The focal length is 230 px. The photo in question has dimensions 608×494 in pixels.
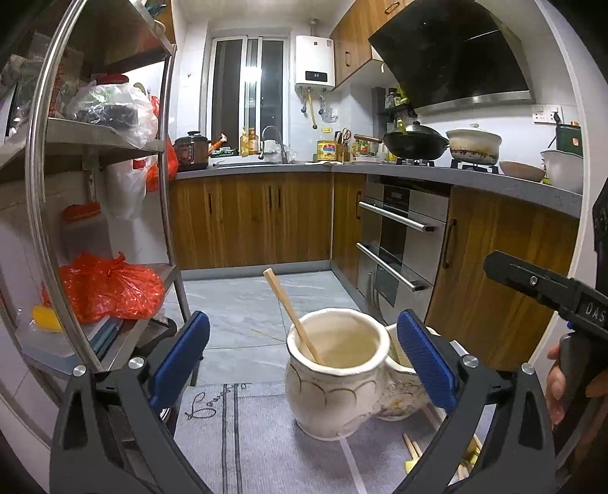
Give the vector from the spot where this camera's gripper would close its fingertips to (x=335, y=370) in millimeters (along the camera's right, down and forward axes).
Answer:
(24, 49, 15)

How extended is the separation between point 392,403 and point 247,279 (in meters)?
1.531

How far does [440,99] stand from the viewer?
37.74 inches

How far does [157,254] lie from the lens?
132.5cm

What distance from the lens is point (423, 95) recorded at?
3.440 feet

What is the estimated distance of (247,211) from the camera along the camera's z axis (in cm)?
151.1

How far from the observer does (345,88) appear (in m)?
1.664

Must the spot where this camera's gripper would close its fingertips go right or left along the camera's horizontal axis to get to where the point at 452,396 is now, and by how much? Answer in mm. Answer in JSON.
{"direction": "right", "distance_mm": 51}

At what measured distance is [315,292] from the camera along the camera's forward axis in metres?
1.491

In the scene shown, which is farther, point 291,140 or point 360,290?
point 291,140

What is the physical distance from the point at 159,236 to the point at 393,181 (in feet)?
4.683

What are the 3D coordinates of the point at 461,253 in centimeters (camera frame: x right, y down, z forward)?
(44.2, 1.1, 53.9)

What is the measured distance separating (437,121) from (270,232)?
4.438 ft

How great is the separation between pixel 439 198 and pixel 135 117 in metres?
0.835

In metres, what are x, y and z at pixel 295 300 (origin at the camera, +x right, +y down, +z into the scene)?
(-0.035, 0.310, 1.406)

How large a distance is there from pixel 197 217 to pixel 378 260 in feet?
3.831

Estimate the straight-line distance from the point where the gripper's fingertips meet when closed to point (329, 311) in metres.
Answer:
0.089

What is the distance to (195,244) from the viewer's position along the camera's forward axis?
4.955 ft

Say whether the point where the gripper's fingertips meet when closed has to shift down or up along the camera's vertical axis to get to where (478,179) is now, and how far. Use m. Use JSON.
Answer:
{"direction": "up", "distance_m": 0.201}

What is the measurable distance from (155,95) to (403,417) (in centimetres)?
184.6

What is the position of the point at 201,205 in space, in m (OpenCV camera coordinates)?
(-0.654, -0.293, 1.429)

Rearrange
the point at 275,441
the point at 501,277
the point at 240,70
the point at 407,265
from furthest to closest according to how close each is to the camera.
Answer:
1. the point at 240,70
2. the point at 407,265
3. the point at 275,441
4. the point at 501,277

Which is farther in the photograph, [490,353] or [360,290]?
[360,290]

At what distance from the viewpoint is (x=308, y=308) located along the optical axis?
1.320 m

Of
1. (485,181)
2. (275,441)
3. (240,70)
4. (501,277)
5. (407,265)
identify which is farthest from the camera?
(240,70)

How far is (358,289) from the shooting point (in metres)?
1.281
